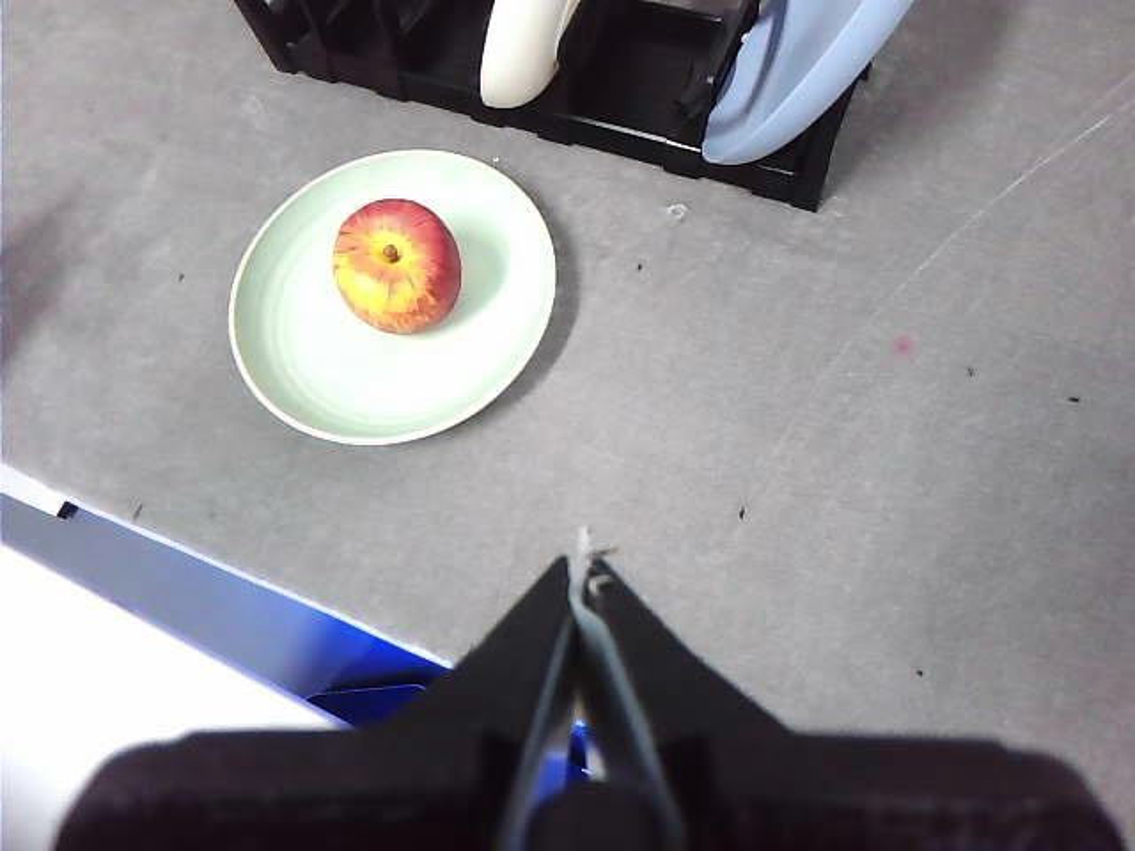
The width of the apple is 6.8 centimeters.
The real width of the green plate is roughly 19.4 centimeters.
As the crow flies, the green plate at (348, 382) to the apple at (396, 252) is 8.6 centimeters.
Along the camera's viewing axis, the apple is 44.1 centimeters out.
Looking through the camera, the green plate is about 47.6 centimeters away.
